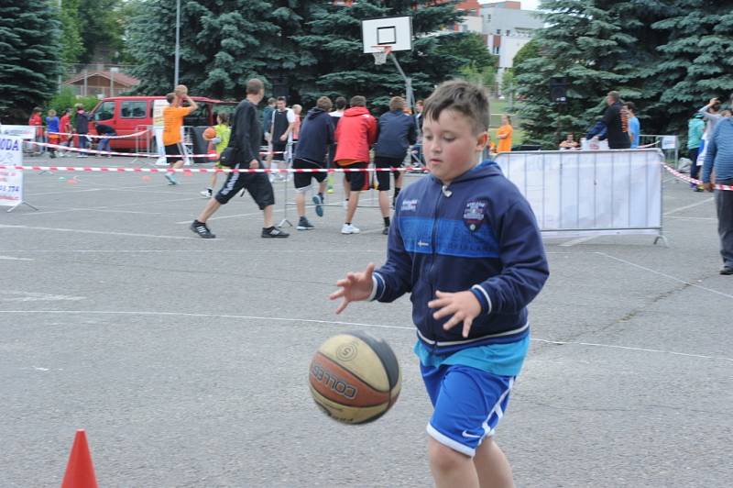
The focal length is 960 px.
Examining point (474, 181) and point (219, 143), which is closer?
point (474, 181)

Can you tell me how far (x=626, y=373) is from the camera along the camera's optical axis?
6.20 meters

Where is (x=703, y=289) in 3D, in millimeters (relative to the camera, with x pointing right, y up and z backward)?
(3352, -451, -9594)

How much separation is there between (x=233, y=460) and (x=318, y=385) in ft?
3.83

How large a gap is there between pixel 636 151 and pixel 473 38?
3385 cm

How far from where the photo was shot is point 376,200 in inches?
774

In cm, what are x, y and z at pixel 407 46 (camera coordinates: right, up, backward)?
(140, 679, -3312)

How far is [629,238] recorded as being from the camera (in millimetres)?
13742

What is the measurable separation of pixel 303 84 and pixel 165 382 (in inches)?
1553

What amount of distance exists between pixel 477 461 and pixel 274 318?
14.8 feet

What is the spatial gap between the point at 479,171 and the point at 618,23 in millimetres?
33995

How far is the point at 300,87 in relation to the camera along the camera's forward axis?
44.4 metres

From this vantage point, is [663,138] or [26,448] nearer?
[26,448]

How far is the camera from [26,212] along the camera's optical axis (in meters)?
16.0

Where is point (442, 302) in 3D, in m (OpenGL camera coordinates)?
(0.24, -0.18, -3.06)

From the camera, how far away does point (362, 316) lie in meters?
8.00

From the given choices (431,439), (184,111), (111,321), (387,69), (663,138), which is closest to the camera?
(431,439)

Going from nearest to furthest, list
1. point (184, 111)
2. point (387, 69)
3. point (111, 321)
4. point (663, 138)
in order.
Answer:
point (111, 321) → point (184, 111) → point (663, 138) → point (387, 69)

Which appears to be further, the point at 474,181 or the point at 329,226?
the point at 329,226

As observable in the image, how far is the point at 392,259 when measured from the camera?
12.0ft

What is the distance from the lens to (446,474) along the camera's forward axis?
3.15m

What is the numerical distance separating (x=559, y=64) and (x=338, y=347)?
33.4m

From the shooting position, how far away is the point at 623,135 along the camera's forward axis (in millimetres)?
17875
